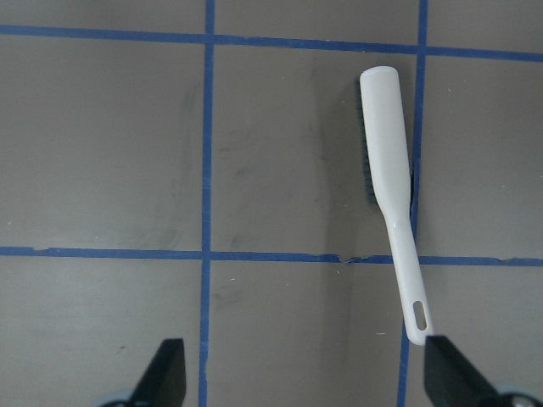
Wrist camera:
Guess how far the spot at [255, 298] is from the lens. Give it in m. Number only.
0.455
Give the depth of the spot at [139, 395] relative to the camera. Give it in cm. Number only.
10.9
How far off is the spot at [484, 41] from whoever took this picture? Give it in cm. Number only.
44.0
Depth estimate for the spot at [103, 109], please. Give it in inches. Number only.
16.7
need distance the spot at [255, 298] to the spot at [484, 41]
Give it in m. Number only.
0.391
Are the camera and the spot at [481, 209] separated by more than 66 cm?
no
